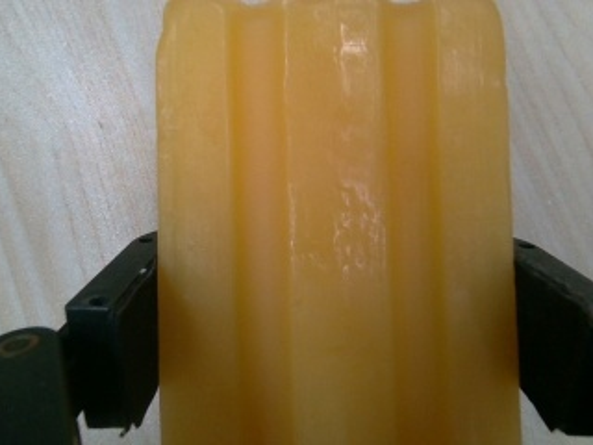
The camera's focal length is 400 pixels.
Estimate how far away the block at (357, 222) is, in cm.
7.5
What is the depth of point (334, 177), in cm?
7.4
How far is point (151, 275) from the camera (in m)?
0.075
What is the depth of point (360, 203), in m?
0.074
